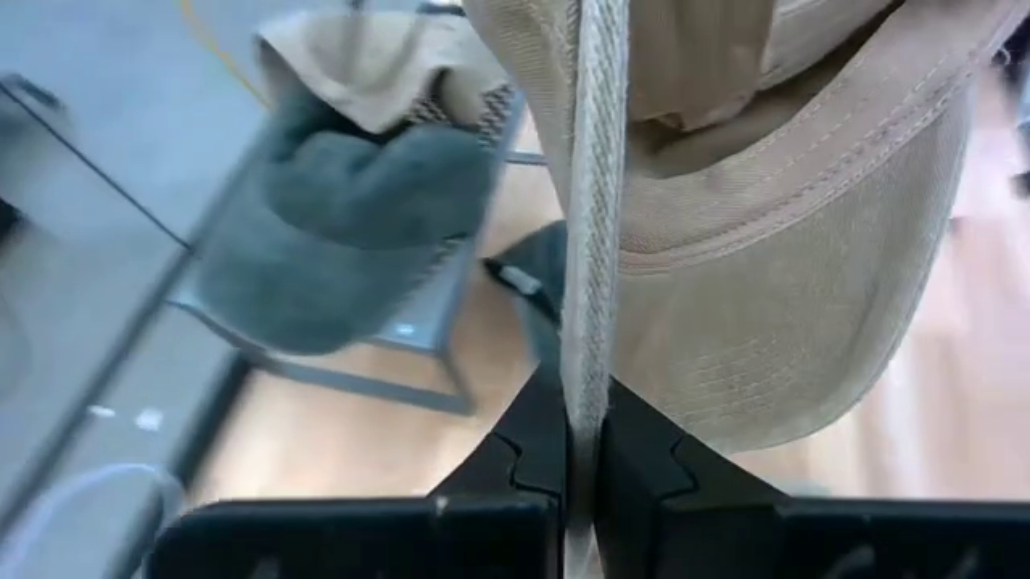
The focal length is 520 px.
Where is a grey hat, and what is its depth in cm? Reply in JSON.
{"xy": [356, 203], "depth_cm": 32.9}
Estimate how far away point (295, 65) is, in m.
0.359
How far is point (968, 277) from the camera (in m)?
0.464
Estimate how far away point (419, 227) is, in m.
0.352
